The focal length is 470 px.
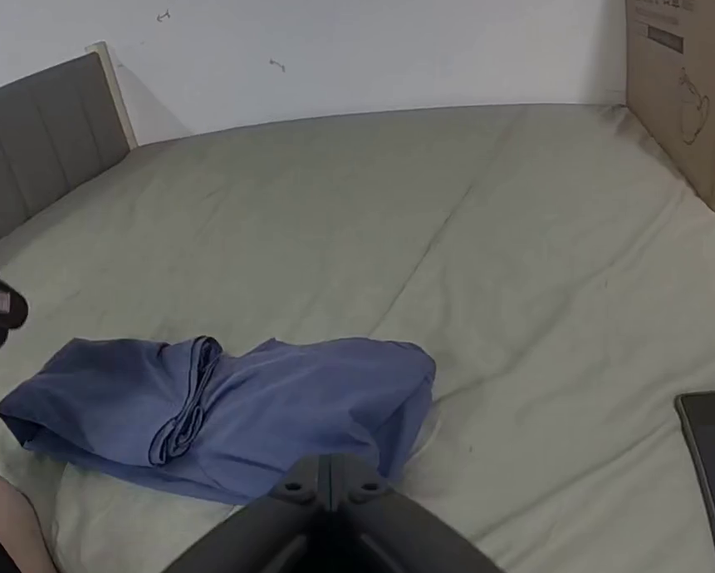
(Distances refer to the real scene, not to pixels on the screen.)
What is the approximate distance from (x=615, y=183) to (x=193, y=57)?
1.175 meters

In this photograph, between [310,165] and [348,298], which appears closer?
[348,298]

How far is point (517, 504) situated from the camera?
298 mm

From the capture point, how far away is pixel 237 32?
45.71 inches

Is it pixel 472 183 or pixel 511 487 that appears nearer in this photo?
pixel 511 487

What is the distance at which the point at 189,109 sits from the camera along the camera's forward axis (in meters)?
1.333

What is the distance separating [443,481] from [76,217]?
3.187 feet

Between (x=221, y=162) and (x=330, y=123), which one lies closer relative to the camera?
(x=221, y=162)

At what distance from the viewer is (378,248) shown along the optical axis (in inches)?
23.81

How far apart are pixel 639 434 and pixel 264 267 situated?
473mm

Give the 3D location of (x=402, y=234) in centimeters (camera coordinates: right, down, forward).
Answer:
(6.1, -7.0, 63.0)

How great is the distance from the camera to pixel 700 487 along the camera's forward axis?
269 millimetres

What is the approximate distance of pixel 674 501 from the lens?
268mm

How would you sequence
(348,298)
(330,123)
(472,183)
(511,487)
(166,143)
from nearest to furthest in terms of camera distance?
(511,487) → (348,298) → (472,183) → (330,123) → (166,143)

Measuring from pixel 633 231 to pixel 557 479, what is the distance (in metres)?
0.385

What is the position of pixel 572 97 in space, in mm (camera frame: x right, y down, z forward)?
(552, -469, 1058)

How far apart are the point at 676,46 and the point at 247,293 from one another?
0.825 meters

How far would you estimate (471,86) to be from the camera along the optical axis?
1111 millimetres

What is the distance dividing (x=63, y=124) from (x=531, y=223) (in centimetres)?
124.9

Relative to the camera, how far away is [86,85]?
1.190 meters

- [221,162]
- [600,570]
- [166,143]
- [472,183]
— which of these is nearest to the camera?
[600,570]

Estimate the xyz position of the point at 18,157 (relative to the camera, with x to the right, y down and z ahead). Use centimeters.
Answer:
(-87.9, -33.0, 98.7)

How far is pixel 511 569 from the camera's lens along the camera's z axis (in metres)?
0.260
